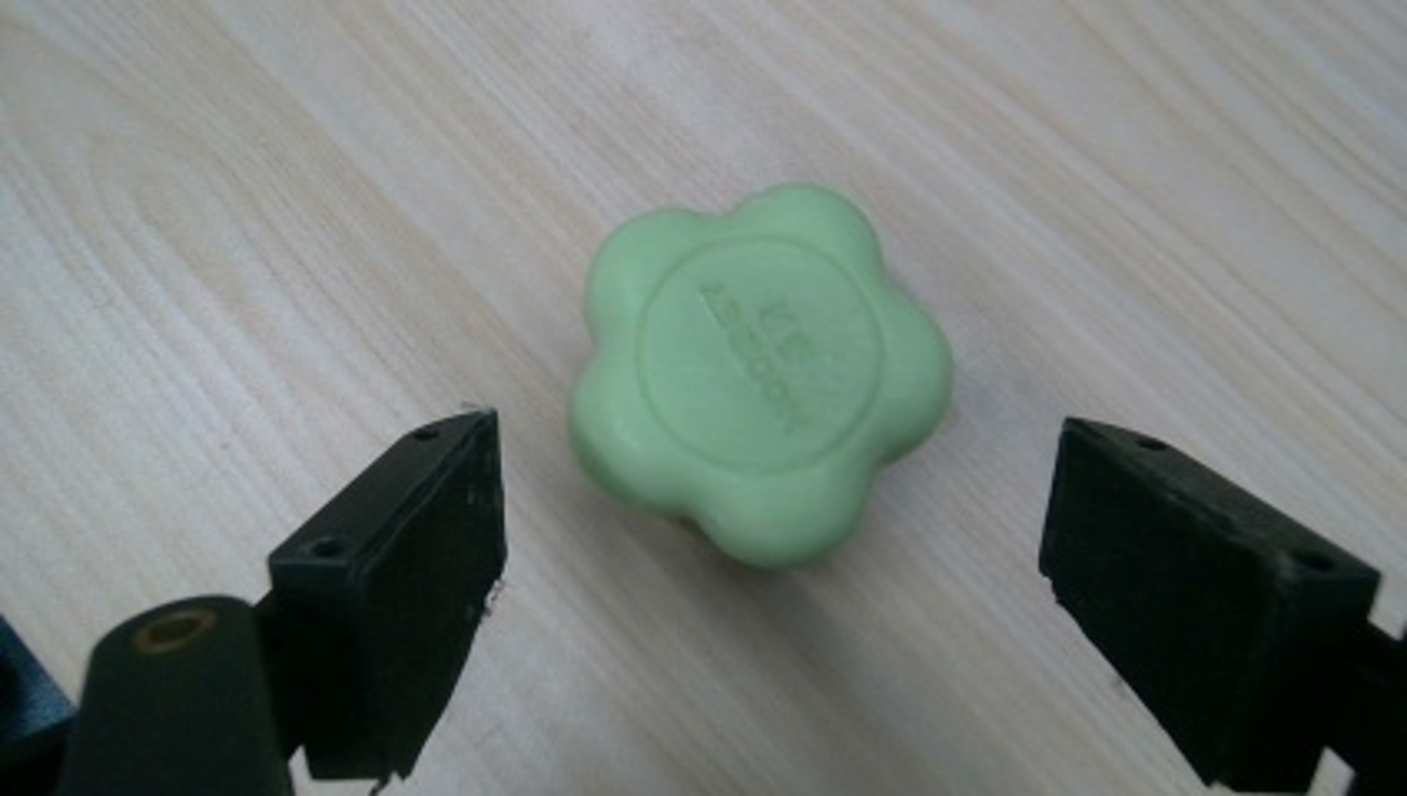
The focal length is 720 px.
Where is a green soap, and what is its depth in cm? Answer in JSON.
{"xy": [764, 386], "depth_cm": 11.4}
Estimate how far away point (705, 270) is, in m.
0.117
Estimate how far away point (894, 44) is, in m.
0.164
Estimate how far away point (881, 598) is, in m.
0.144
